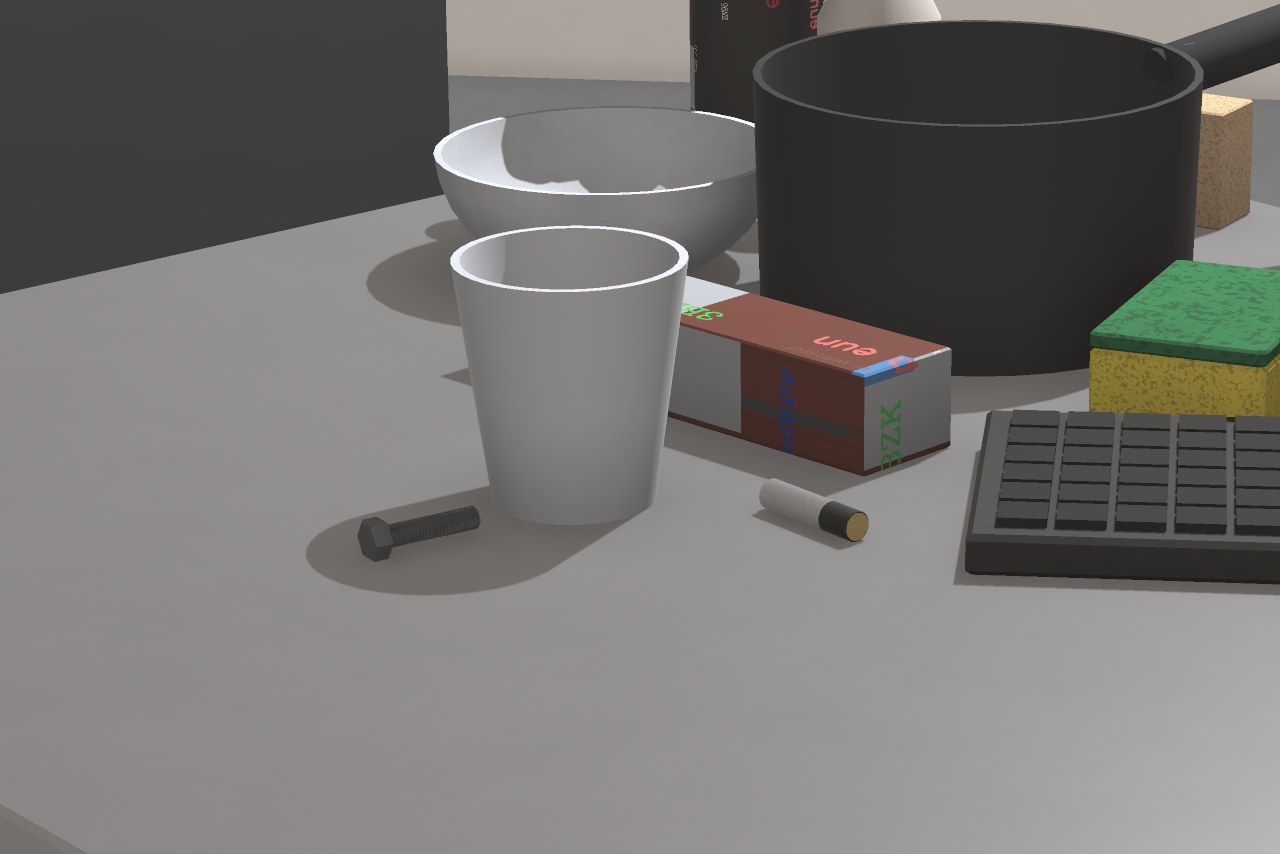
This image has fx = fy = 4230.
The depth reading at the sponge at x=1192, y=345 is 4.8ft.
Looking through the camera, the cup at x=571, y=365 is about 4.5ft away.
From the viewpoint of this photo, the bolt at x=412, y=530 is 4.5ft away.
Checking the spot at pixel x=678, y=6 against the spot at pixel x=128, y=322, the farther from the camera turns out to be the spot at pixel x=678, y=6.
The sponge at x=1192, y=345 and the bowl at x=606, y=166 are 1.2ft apart.
